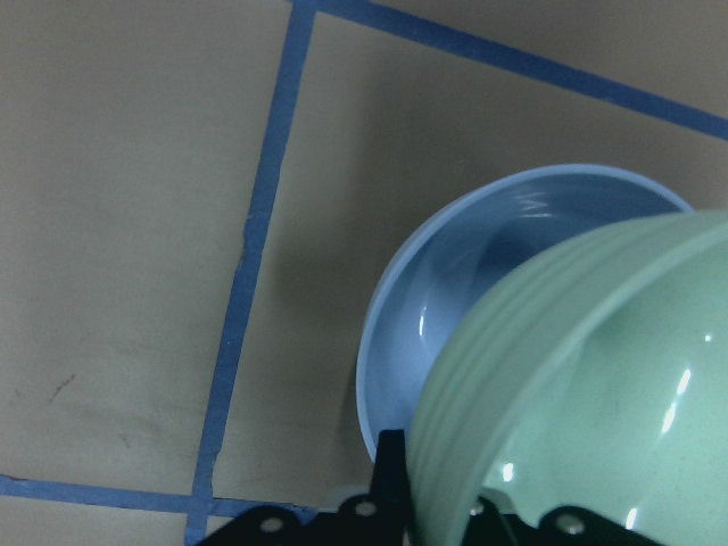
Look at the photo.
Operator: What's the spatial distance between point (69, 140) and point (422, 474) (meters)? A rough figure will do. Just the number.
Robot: 0.19
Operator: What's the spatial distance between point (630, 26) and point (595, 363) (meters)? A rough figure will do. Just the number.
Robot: 0.16
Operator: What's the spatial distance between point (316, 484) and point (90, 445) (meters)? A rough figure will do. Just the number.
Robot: 0.11
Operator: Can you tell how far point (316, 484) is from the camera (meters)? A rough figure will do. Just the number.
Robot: 0.27
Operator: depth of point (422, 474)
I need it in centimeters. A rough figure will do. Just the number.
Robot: 13
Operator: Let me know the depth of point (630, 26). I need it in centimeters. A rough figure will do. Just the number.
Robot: 24
